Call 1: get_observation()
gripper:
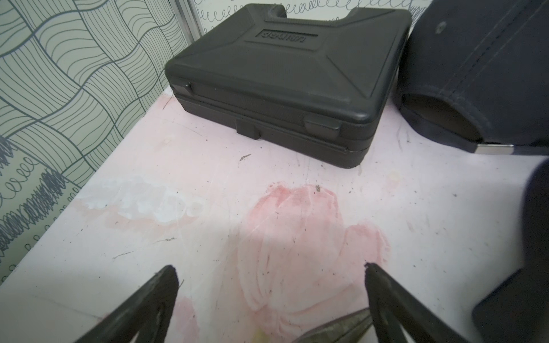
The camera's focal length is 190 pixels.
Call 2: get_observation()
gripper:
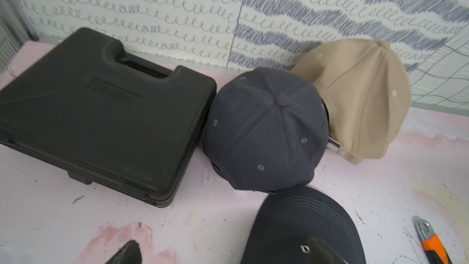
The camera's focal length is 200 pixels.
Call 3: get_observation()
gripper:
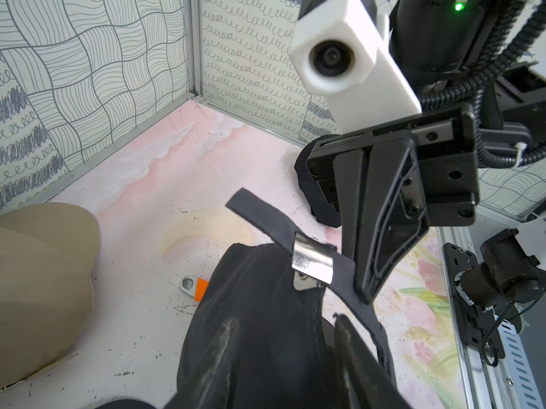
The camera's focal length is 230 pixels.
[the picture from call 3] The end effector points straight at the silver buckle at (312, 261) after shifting 0.011 meters right and 0.022 meters up.
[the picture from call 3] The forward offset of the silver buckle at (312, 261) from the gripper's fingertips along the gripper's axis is 0.014 meters.
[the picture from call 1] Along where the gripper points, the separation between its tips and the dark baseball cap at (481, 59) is 0.092 meters.
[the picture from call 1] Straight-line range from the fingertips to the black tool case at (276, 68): 0.159 meters.
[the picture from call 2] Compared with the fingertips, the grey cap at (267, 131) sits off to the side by 0.048 meters right.
